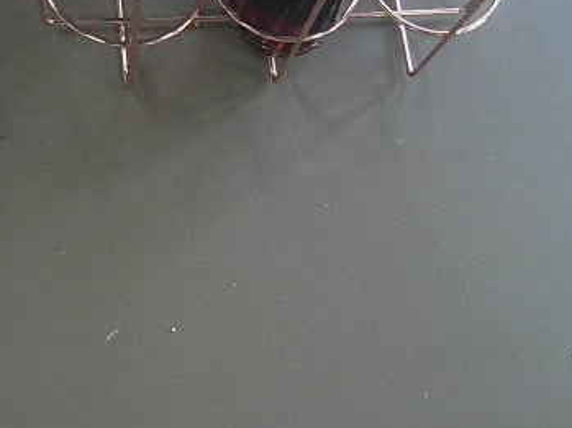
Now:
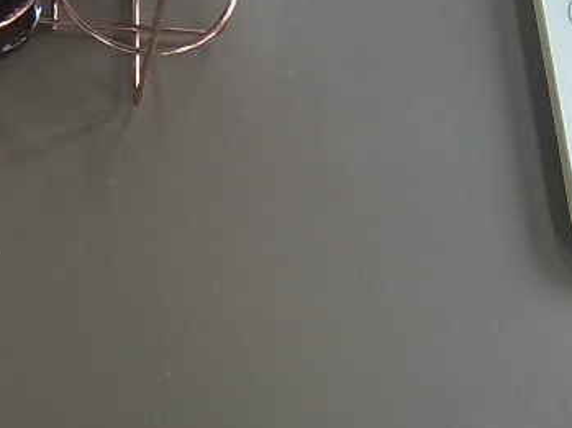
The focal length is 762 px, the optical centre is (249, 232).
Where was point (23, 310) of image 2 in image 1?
[354, 250]
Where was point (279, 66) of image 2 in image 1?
[512, 31]
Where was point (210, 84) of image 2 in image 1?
[461, 52]
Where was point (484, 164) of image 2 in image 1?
out of view
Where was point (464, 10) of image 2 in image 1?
out of view
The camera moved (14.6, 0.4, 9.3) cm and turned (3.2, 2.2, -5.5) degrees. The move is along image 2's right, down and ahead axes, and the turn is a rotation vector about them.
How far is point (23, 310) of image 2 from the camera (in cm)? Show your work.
In image 1: (354, 250)
Lens distortion: small
Corrected for the turn = (354, 250) rotated by (-3.2, -2.2, 5.5) degrees = (320, 301)
Shift in x = 320 − 23 = 297 px
Pixels from centre = 320 − 249 = 71 px
Depth = (focal length × move right − pixels from centre × move ahead) / shift = (762 × 14.6 − 71 × 9.3) / 297 = (11125.2 − 660.3) / 297 = 10464.9 / 297 = 35.2 cm
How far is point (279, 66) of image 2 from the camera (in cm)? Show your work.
In image 1: (512, 31)
Lens distortion: small
Corrected for the turn = (512, 31) rotated by (-3.2, -2.2, 5.5) degrees = (492, 102)
Shift in x = 492 − 279 = 213 px
Pixels from centre = 492 − 249 = 243 px
Depth = (focal length × move right − pixels from centre × move ahead) / shift = (762 × 14.6 − 243 × 9.3) / 213 = (11125.2 − 2259.9) / 213 = 8865.3 / 213 = 41.6 cm
